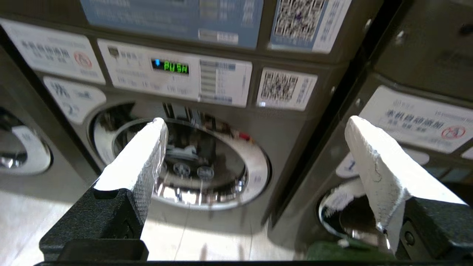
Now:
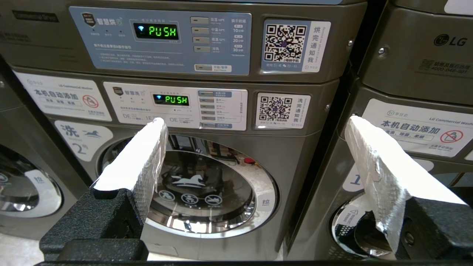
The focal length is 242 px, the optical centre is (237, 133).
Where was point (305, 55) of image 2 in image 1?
[319, 33]
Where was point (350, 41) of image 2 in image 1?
[368, 22]
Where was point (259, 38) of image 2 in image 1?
[272, 8]
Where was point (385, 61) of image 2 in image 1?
[402, 48]
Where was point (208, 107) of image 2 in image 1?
[209, 78]
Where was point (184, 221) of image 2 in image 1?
[175, 190]
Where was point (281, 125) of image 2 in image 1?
[283, 105]
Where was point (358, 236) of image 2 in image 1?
[343, 219]
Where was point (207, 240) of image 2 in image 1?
[195, 211]
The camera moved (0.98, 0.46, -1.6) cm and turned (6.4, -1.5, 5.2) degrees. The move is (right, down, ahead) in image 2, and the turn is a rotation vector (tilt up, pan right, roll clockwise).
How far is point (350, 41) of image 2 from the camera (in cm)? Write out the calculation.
Same point in image 1: (368, 22)
Lens distortion: small
With the camera's turn undone = (368, 22) rotated by (-6.4, 1.5, -5.2) degrees = (361, 41)
Shift in x = 361 - 350 = 11 px
Pixels from centre = 361 - 237 = 124 px
Depth = (focal length × move right - pixels from centre × move ahead) / shift = (242 × 0.98 - 124 × (-1.6)) / 11 = (237.16 - (-198.4)) / 11 = 435.56 / 11 = 39.6 cm
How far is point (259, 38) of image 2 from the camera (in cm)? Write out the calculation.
Same point in image 1: (272, 8)
Lens distortion: small
With the camera's turn undone = (272, 8) rotated by (-6.4, 1.5, -5.2) degrees = (267, 37)
Shift in x = 267 - 259 = 8 px, too small to triangulate
Depth ≈ 38.0 cm
